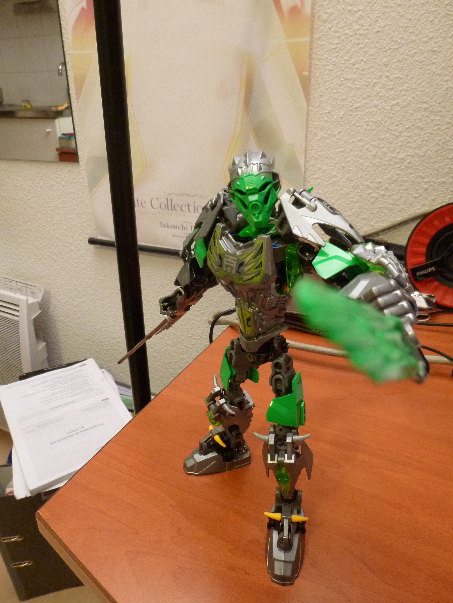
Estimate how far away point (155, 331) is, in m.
0.34
